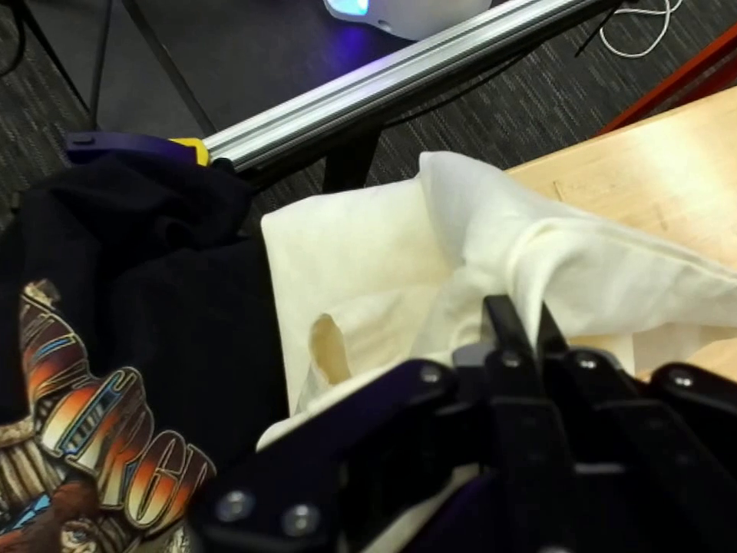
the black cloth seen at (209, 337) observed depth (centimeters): 32.7
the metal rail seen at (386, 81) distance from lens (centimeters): 44.9
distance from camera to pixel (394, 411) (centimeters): 10.5
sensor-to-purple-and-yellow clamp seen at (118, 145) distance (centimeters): 36.9
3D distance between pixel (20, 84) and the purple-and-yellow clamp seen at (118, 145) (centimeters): 114.8
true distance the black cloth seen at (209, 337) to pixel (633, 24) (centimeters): 168.0
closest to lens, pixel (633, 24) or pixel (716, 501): pixel (716, 501)
